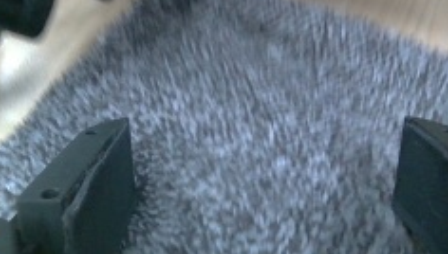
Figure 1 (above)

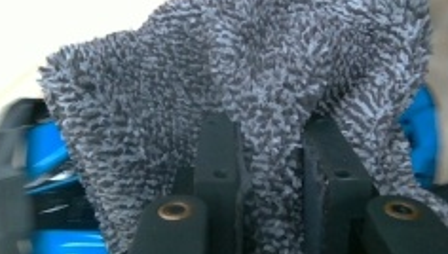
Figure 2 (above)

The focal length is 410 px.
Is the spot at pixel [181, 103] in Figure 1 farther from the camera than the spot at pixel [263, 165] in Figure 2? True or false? True.
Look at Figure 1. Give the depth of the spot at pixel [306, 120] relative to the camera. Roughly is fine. 4 inches.
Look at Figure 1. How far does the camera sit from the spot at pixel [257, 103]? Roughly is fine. 4 inches.
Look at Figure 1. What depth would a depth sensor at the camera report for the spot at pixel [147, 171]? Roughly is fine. 4 inches.
